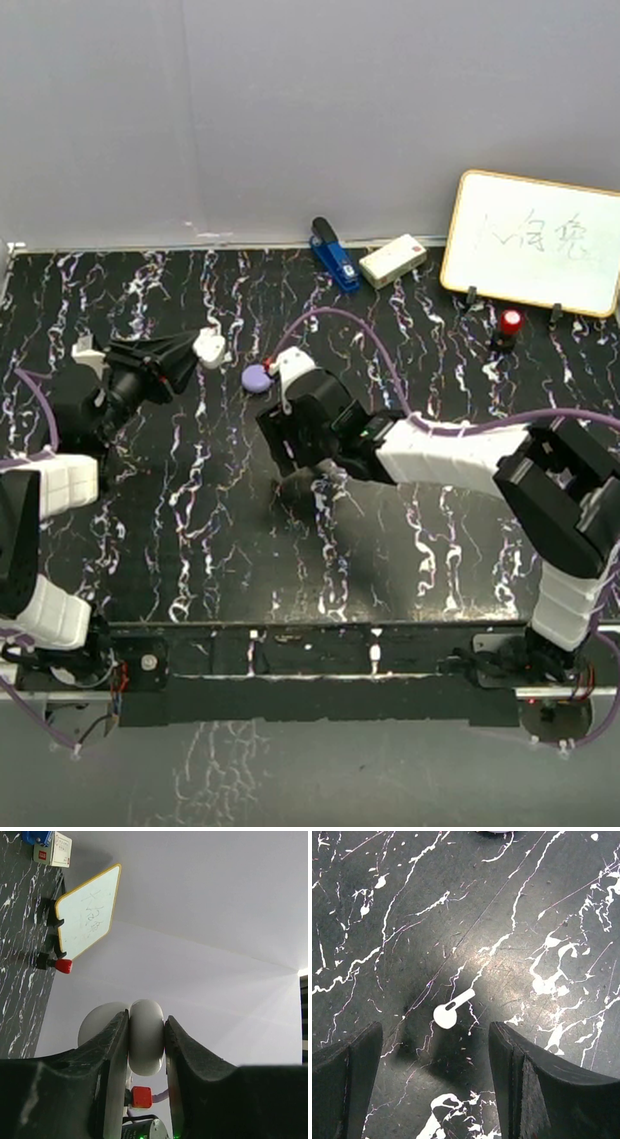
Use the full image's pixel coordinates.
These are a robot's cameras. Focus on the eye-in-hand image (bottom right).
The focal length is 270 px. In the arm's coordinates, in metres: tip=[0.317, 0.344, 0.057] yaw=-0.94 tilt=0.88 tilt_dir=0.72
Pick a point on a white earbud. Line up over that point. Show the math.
White earbud: at (452, 1011)
Spot straight below the gripper: (442, 1019)
Offset right in the image ≈ 0.007 m
Offset up in the image ≈ 0.006 m
Image right, in the arm's axes = (cos(yaw), sin(yaw)) = (cos(-0.94), sin(-0.94)) = (0.590, -0.808)
Image up, in the arm's axes = (-sin(yaw), cos(yaw)) = (0.808, 0.590)
Move = offset right × image right + offset up × image up = 0.007 × (0.590, -0.808) + 0.006 × (0.808, 0.590) = (0.009, -0.002) m
New position = tip + move = (0.317, 0.344) + (0.009, -0.002) = (0.326, 0.342) m
Distance to move = √(0.009² + (-0.002)²) = 0.009 m
Already lined up (within 0.02 m)? 0.009 < 0.02, so yes
